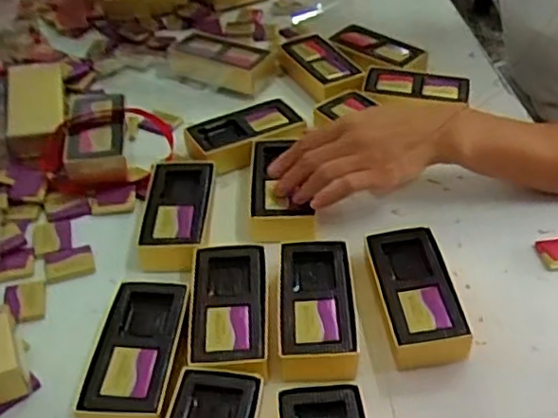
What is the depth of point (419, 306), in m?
0.50
